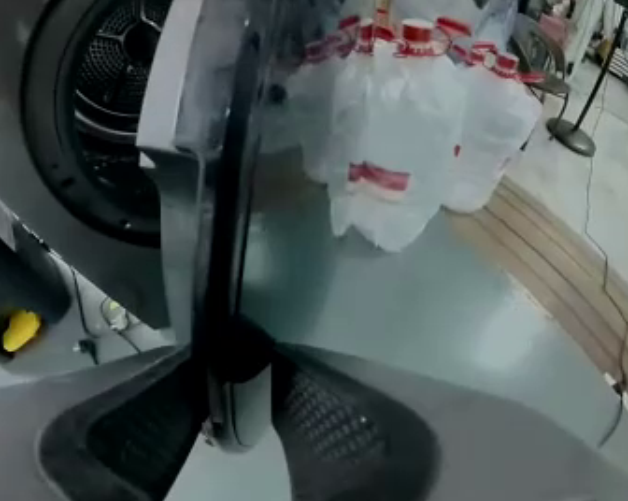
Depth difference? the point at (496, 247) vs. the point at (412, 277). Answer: 177 mm
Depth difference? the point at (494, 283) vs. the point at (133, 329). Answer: 152 mm
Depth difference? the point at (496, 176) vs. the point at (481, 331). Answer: 181 mm
